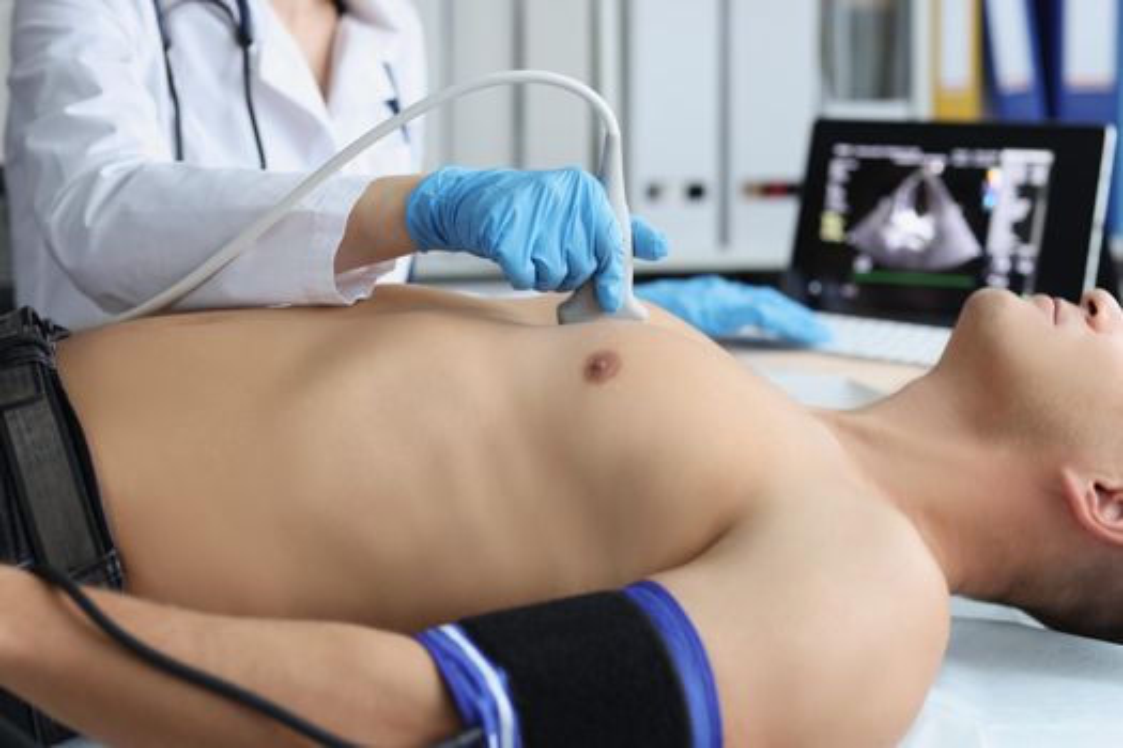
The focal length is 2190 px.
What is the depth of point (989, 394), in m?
1.401
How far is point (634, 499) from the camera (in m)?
1.273
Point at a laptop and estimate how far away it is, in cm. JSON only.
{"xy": [942, 223], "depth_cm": 204.2}
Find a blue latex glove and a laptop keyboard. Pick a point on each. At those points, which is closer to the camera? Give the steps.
Blue latex glove: pixel (531, 227), depth ≈ 134.4 cm
Laptop keyboard: pixel (884, 338), depth ≈ 200.4 cm
Comparison: 134.4 < 200.4
Answer: blue latex glove
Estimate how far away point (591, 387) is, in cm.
130.8
